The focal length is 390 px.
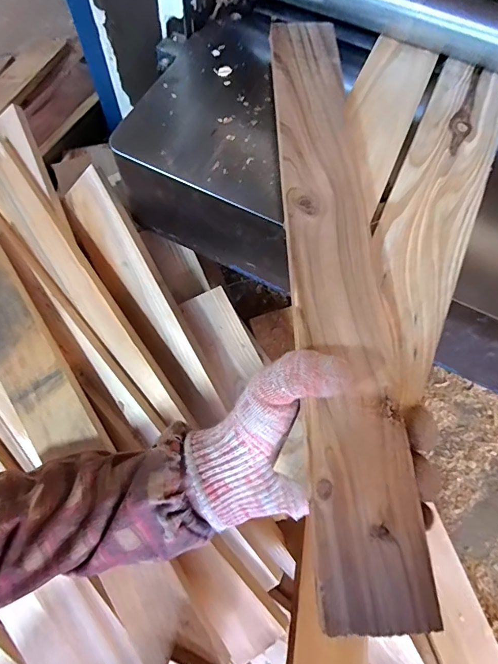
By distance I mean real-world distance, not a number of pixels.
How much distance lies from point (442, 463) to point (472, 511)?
0.199 feet

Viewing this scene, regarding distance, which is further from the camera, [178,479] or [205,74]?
[205,74]

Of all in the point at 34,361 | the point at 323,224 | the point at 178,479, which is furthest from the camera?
the point at 34,361

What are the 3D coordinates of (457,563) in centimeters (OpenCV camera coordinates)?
(23.3, 25.7, 47.1)

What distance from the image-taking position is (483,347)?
0.35m

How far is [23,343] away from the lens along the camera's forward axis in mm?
380

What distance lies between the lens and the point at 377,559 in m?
0.23

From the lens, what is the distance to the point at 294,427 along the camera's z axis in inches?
10.24

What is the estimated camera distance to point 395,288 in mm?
298

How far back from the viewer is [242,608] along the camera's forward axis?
1.141ft

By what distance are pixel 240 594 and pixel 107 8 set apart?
609mm

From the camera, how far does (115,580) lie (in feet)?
1.12

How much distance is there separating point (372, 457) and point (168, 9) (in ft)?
1.49

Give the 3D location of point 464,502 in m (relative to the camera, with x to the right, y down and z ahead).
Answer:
(0.265, 0.208, 0.514)

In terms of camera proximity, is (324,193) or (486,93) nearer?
(324,193)

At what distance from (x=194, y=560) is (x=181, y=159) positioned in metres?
0.36

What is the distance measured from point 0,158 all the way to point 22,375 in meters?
0.26

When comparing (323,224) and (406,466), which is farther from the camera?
(323,224)

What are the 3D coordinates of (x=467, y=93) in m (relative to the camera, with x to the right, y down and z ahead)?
(0.208, -0.230, 0.369)

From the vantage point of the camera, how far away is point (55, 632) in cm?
38.3

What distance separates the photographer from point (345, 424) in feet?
0.82

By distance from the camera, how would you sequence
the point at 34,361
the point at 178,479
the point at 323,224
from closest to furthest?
the point at 178,479
the point at 323,224
the point at 34,361

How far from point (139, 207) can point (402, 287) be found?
0.28m
